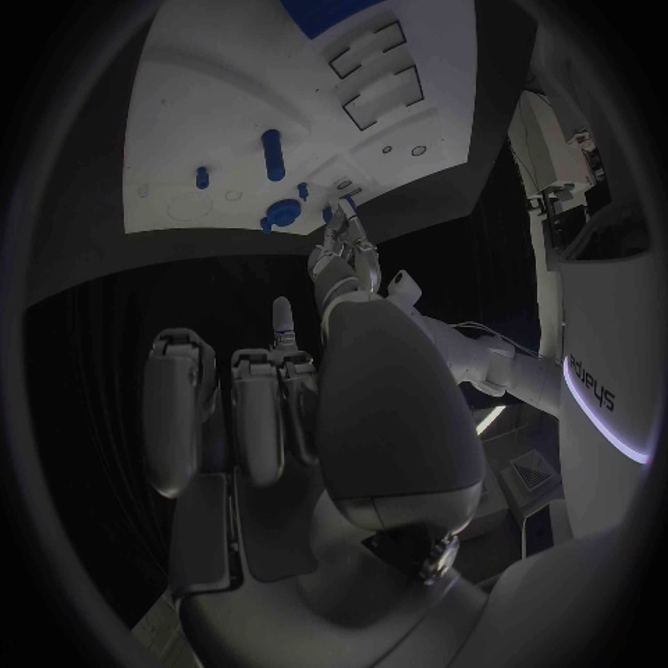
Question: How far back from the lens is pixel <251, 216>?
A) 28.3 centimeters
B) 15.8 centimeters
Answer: A) 28.3 centimeters

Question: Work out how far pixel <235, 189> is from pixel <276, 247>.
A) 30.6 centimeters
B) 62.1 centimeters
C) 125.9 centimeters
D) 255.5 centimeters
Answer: A) 30.6 centimeters

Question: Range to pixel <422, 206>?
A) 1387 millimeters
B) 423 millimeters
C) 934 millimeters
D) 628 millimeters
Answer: B) 423 millimeters

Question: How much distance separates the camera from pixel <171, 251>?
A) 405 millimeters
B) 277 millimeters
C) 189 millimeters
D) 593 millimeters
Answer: B) 277 millimeters

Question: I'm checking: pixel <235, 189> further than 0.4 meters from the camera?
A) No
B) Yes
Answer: A) No

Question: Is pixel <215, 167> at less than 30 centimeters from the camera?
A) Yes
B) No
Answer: A) Yes

